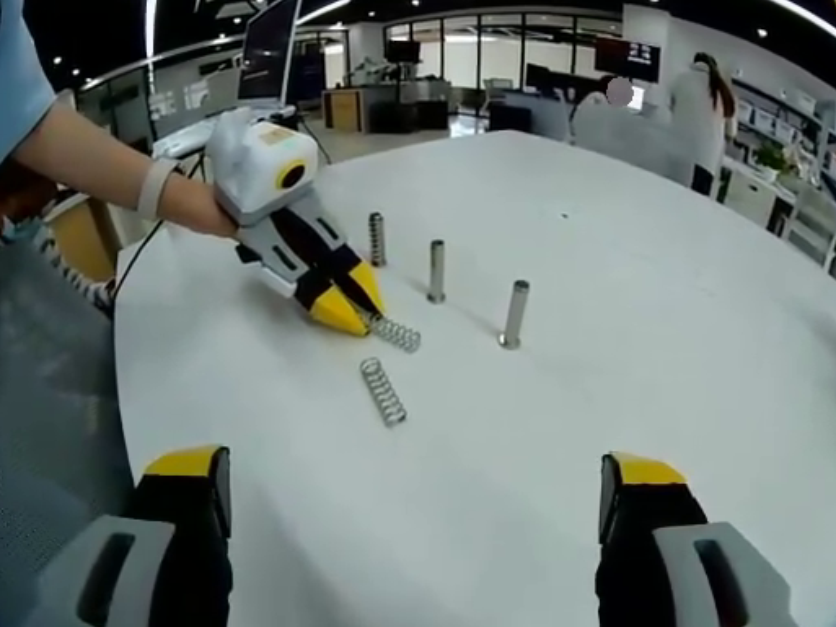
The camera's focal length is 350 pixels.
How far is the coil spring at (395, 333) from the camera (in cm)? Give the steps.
Real size ≈ 4.8 cm
Opposite edges: (368, 319), (419, 345)
Apparent size = sqrt((419 - 368)^2 + (345 - 319)^2) = 57 px
Depth = focal length * real size / apparent size = 350 * 4.8 / 57 = 29.5 cm
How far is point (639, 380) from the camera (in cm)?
22.9
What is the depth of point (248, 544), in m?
0.146
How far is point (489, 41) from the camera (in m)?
4.375
